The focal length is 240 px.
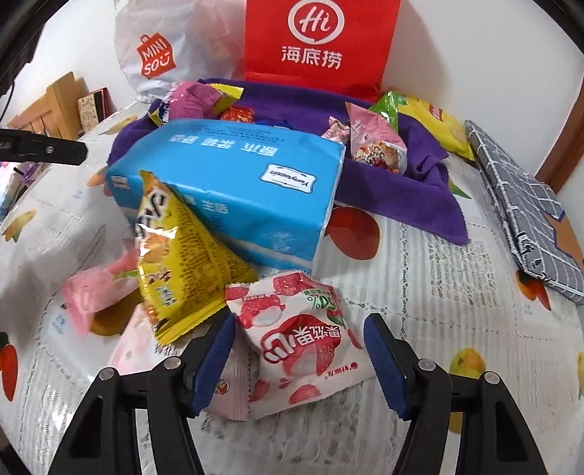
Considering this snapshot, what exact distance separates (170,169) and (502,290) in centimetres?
27.8

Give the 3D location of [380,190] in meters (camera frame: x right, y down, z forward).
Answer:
(0.071, -0.038, 0.182)

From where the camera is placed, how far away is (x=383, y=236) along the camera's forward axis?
0.595ft

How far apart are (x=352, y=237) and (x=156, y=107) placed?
285 millimetres

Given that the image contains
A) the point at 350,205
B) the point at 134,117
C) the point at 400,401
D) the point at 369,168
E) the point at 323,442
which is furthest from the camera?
the point at 134,117

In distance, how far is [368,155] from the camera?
0.188m

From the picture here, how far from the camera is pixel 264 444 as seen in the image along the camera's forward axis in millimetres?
82

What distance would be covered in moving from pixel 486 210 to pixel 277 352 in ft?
0.964

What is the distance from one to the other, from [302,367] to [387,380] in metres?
0.040

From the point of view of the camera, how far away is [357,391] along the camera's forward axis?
0.106 meters

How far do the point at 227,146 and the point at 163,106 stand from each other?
174 millimetres

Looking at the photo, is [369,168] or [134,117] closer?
[369,168]

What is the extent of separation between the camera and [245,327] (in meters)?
0.102

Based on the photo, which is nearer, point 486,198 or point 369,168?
point 369,168

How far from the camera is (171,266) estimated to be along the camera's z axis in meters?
0.107

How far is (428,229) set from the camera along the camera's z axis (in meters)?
0.189

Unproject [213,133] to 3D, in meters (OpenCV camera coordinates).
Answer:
(-0.054, -0.072, 0.147)

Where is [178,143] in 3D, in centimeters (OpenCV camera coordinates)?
(-7.6, -6.4, 13.9)

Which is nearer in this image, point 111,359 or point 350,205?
point 111,359

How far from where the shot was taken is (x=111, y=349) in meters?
0.101

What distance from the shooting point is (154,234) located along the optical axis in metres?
0.108

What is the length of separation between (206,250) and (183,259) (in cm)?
1.4

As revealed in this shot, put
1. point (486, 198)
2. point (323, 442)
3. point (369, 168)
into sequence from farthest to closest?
1. point (486, 198)
2. point (369, 168)
3. point (323, 442)
